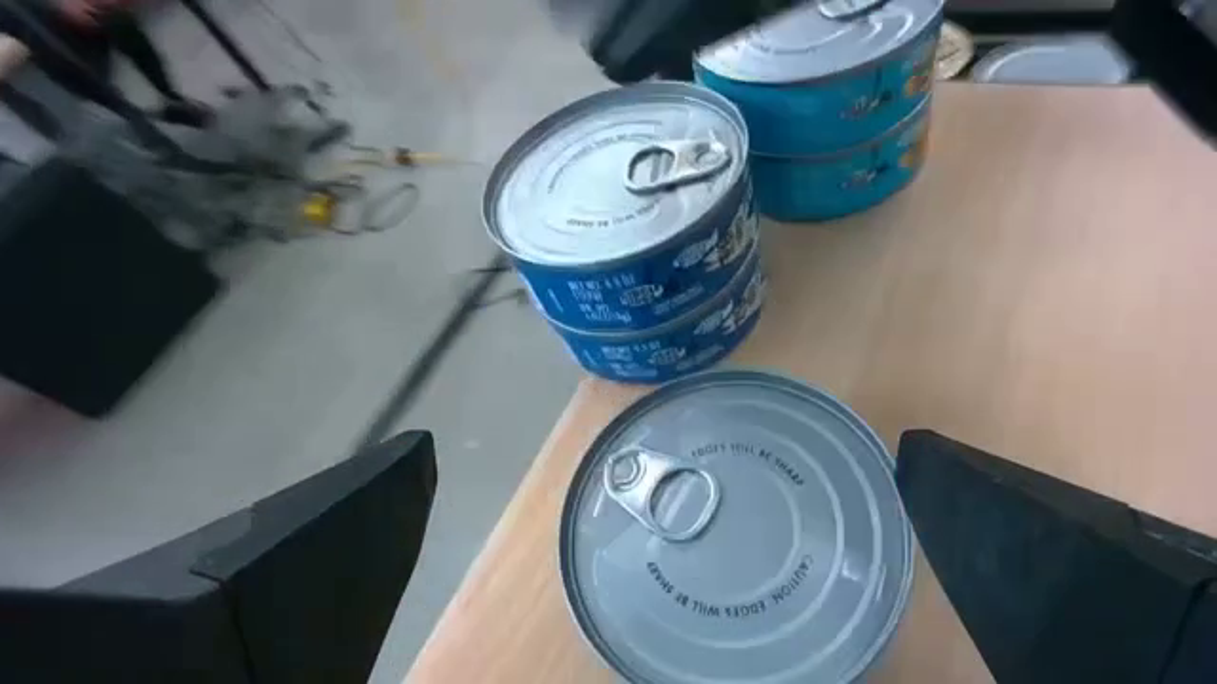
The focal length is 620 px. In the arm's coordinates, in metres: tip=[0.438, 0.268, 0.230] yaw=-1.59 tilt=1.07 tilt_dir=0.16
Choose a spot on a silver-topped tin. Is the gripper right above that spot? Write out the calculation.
Silver-topped tin: at (733, 523)
Spot straight below the gripper: (722, 552)
Error right in the picture: about 0.003 m
Error up in the picture: about 0.006 m
Picture right, in the arm's axes = (cos(yaw), sin(yaw)) = (cos(-1.59), sin(-1.59)) = (-0.019, -1.000)
Picture up, in the arm's axes = (-sin(yaw), cos(yaw)) = (1.000, -0.019)
Move = error right * picture right + error up * picture up = 0.003 * (-0.019, -1.000) + 0.006 * (1.000, -0.019) = (0.006, -0.003) m
New position = tip + move = (0.438, 0.268) + (0.006, -0.003) = (0.444, 0.265) m
Distance to move = sqrt(0.006^2 + (-0.003)^2) = 0.007 m
Lined up (within 0.02 m)? 0.007 < 0.02, so yes
